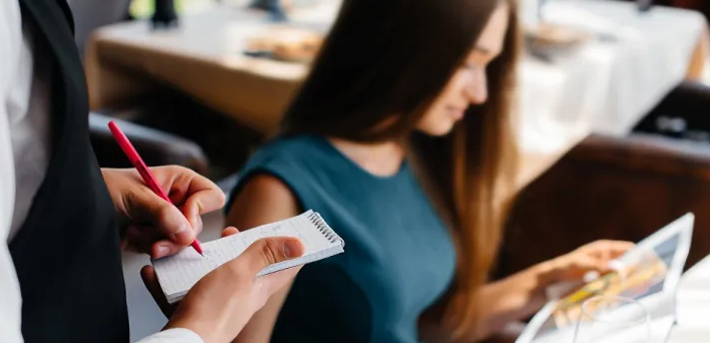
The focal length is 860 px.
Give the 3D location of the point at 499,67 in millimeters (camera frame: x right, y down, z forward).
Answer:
(213, -153, 1262)

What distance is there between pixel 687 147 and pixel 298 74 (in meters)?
0.90

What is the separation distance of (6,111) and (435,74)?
2.27ft

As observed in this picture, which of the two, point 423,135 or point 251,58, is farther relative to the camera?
point 251,58

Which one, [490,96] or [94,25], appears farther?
[94,25]

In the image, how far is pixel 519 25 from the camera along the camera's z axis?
1226mm

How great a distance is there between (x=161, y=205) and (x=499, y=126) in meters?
0.73

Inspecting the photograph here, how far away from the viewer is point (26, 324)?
1.81ft

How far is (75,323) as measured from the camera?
588mm

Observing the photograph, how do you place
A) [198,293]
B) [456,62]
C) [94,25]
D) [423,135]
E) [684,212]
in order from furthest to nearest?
[94,25] → [684,212] → [423,135] → [456,62] → [198,293]

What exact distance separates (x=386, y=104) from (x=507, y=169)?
0.37 metres

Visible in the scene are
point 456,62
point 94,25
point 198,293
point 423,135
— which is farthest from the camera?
point 94,25

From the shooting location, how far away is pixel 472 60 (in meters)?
1.16

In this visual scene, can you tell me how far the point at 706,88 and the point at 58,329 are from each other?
2.34m

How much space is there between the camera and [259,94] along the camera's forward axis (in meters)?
2.12

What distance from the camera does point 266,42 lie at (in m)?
2.27

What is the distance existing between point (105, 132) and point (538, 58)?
1633 mm

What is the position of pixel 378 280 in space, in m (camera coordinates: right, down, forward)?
(0.03, 0.13, 1.05)

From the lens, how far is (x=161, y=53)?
2.26 metres

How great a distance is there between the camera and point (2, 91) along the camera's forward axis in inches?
18.1

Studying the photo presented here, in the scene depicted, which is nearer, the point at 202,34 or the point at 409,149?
the point at 409,149

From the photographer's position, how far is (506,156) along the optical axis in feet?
4.45

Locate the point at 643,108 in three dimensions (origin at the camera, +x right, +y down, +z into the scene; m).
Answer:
(0.84, -0.18, 2.50)
